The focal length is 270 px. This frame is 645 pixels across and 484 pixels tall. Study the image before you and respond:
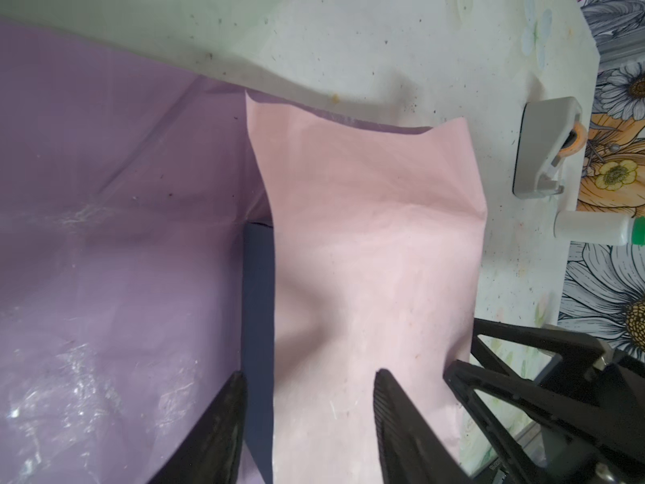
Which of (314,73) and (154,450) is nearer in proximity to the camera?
(154,450)

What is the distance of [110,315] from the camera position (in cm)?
12.5

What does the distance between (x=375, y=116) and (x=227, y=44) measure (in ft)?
0.375

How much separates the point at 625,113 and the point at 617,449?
774 millimetres

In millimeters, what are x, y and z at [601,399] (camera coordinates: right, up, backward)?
(158, -83, -164)

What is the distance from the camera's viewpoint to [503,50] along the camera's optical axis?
1.061 feet

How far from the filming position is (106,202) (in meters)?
0.118

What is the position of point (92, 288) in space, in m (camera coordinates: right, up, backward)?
(-0.104, -0.020, -0.120)

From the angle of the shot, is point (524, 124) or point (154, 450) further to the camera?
point (524, 124)

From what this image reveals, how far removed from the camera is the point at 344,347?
0.378 ft

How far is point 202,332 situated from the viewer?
15.2 cm

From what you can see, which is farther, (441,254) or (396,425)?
(441,254)

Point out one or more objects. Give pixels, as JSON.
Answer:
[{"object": "gift box", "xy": [259, 301]}]

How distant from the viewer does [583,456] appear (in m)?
0.136

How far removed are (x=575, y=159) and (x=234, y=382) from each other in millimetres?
725

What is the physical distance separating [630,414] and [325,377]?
0.157 m

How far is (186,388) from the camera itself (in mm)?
151

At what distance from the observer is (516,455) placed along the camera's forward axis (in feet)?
0.498
